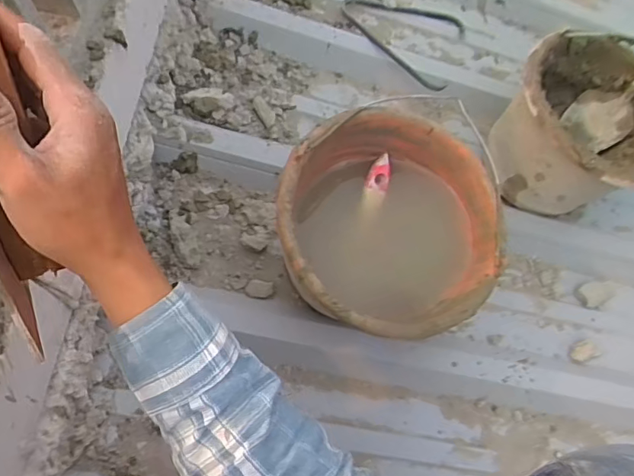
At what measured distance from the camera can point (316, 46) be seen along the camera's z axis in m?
0.734

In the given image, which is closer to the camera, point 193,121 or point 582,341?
point 193,121

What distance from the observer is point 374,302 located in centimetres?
60.2

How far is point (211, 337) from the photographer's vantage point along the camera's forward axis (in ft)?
0.969

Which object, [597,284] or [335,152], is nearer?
[335,152]

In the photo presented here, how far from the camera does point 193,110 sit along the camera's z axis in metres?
0.650

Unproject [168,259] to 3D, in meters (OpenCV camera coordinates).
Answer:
(-0.178, 0.026, 0.593)

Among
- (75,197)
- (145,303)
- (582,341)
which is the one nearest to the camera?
(75,197)

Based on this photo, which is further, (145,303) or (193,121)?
(193,121)

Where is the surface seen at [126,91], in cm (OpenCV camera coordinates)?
(-21.1, -16.2, 55.4)

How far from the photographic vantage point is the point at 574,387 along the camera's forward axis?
0.685 metres

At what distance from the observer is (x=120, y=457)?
19.78 inches

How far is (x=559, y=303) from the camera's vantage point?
2.429 feet

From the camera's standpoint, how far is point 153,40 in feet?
1.985

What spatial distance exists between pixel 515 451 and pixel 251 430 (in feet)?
1.595

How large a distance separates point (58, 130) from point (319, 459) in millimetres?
245

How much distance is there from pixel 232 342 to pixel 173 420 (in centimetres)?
5.8

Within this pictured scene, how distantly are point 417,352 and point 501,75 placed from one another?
0.511 meters

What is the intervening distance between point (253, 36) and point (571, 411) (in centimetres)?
67.5

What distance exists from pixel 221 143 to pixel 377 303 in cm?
28.0

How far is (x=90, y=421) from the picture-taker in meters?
0.492

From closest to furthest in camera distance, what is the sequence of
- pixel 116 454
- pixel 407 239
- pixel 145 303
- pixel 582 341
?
pixel 145 303
pixel 116 454
pixel 407 239
pixel 582 341

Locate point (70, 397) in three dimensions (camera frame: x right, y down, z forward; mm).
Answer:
(-239, 154, 469)
